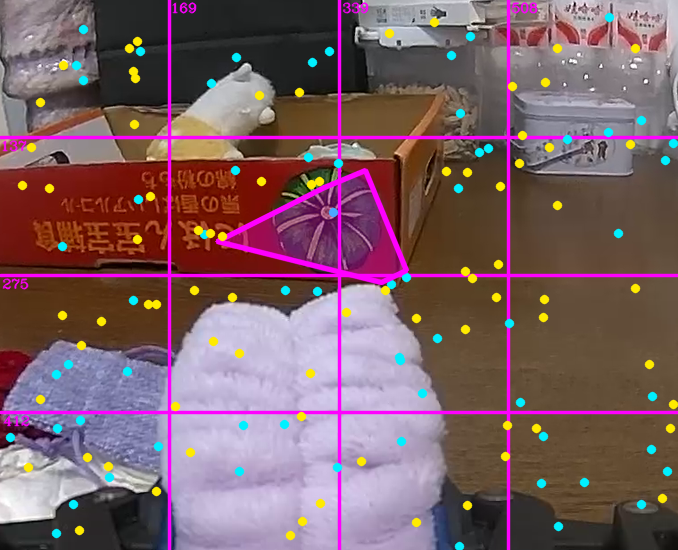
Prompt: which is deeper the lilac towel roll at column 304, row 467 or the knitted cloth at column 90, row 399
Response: It's the knitted cloth.

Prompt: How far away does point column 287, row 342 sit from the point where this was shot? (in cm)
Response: That's 12.0 cm.

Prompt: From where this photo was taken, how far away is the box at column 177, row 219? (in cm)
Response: Its depth is about 37.0 cm.

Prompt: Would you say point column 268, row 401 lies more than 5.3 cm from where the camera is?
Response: yes

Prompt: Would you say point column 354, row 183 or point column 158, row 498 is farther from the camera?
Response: Point column 354, row 183 is further away.

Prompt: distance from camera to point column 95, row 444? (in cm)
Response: Maybe 17.5 cm.

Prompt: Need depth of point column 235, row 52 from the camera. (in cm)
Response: That's 57.7 cm.

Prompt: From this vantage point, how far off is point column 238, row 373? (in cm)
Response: 11.1 cm from the camera.

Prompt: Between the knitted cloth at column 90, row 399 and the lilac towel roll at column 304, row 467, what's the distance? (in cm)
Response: Roughly 11.4 cm.

